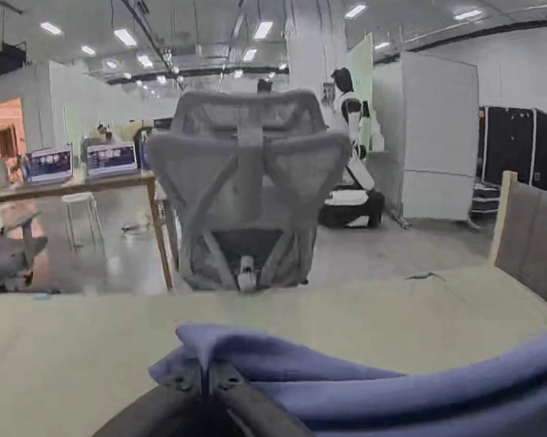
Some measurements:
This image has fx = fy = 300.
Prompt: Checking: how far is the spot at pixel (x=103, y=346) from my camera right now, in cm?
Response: Close to 57.5 cm.

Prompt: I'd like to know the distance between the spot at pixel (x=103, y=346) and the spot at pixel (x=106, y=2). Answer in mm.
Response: Close to 7142 mm.

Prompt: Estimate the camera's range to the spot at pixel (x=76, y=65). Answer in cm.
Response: It's 566.2 cm away.

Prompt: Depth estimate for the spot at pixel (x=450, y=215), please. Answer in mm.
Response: Maybe 3092 mm.

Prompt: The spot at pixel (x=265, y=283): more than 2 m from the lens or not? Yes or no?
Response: No.

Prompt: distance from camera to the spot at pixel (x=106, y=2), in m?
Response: About 4.625 m from the camera.

